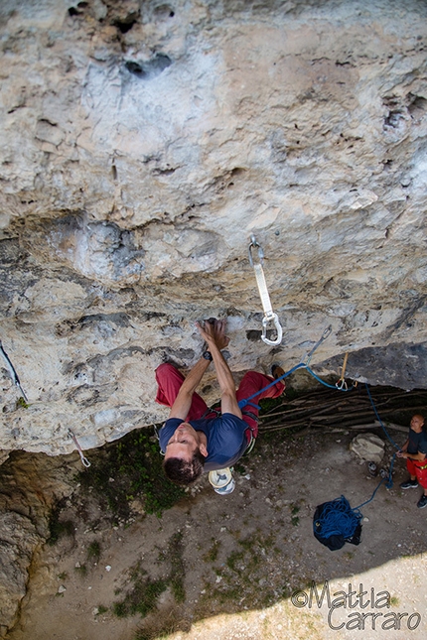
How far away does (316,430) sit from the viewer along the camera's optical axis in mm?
6301

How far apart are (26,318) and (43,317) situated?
0.32 ft

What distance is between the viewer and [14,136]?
1532mm

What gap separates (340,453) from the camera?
20.0ft

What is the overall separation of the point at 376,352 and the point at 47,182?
3608mm

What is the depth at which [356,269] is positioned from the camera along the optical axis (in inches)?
94.0

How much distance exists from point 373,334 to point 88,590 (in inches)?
169

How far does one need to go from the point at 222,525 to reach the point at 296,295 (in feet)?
12.8

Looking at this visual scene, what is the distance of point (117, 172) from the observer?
164 centimetres

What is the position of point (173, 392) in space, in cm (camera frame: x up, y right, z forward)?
(-51, -29, 322)

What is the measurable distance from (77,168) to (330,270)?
4.39ft

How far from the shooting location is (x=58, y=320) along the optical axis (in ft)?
8.99

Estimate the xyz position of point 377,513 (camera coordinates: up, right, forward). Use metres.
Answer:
(-2.37, 2.01, 5.55)

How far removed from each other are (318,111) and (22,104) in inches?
38.8

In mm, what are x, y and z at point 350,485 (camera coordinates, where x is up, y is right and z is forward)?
(-2113, 1740, 5781)

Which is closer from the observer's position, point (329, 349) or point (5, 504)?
point (329, 349)

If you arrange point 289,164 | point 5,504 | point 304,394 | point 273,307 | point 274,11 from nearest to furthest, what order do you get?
point 274,11 < point 289,164 < point 273,307 < point 5,504 < point 304,394

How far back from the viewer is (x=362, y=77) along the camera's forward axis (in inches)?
60.2

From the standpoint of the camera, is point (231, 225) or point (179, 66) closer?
point (179, 66)

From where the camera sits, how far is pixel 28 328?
2.89 m

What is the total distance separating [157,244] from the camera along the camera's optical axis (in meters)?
1.99

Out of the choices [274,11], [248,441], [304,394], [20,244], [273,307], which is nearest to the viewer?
[274,11]
